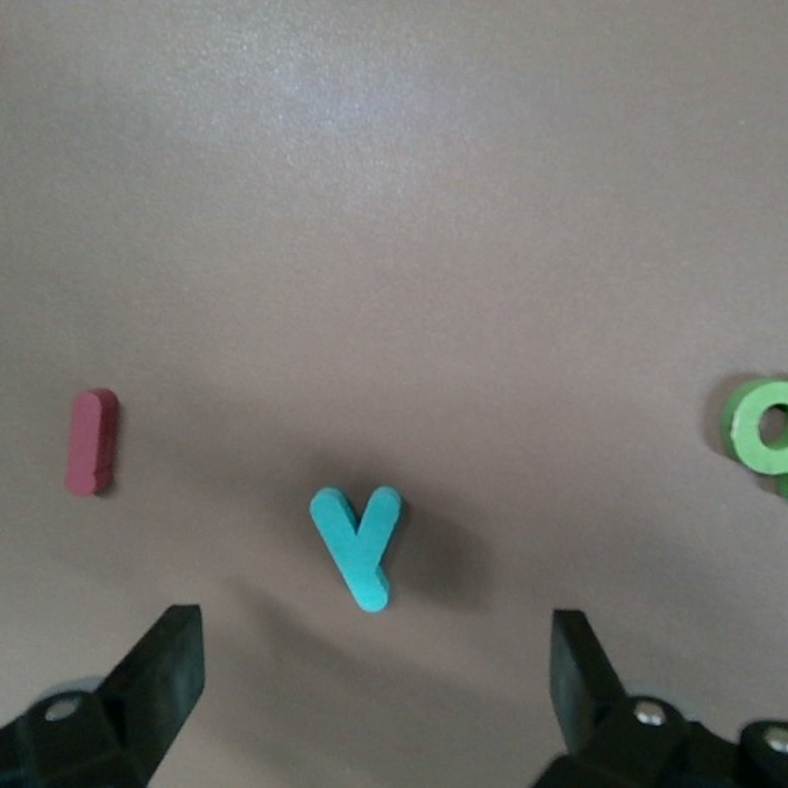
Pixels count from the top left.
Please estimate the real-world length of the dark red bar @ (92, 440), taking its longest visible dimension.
2.9 cm
